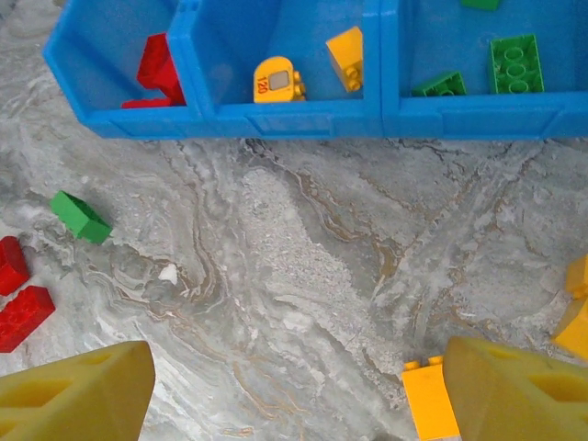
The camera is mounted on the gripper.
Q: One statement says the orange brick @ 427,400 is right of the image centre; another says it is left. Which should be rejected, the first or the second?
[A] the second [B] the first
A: A
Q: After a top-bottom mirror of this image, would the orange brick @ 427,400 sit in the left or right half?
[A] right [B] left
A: A
